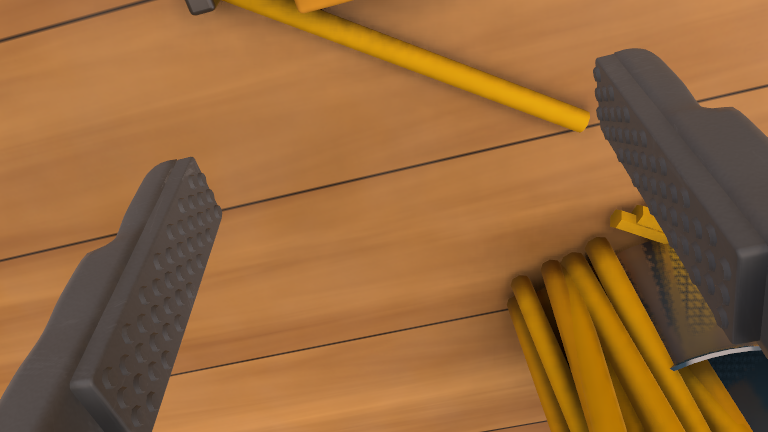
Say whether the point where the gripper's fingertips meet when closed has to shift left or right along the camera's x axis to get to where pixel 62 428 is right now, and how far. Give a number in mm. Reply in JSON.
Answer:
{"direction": "left", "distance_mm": 43}

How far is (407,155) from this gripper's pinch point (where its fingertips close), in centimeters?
16.5

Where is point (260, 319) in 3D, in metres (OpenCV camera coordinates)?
(-0.067, 0.056, 0.354)

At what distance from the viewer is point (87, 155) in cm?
29.5

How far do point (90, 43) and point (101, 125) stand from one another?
3.7 centimetres

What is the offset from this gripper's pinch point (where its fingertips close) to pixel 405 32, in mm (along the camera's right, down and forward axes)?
(6, -59, 131)

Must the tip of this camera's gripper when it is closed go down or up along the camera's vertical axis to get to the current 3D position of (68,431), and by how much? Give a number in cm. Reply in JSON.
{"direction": "down", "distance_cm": 4.3}

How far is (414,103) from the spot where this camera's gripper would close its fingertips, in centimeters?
15.3

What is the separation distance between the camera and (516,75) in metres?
0.277

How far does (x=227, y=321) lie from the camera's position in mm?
355

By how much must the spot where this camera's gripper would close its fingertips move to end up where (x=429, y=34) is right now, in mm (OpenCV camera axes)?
(16, -58, 132)

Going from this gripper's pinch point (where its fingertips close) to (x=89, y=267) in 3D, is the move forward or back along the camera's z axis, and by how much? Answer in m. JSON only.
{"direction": "back", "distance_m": 0.026}

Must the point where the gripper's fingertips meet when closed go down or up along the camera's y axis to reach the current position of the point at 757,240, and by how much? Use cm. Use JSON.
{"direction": "down", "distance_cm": 1.8}

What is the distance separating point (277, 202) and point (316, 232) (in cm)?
2.5

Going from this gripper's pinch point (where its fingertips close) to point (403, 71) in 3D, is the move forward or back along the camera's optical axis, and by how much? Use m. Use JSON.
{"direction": "forward", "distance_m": 0.141}

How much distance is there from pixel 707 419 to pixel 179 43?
0.833 ft

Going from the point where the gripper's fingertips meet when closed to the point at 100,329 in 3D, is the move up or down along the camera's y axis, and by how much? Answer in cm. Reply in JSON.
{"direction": "down", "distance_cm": 3.2}

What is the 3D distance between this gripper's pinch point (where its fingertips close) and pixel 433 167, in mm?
169

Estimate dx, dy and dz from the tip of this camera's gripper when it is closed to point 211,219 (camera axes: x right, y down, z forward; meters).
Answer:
(-0.038, 0.016, 0.001)

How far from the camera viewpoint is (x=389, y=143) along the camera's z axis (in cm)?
29.4
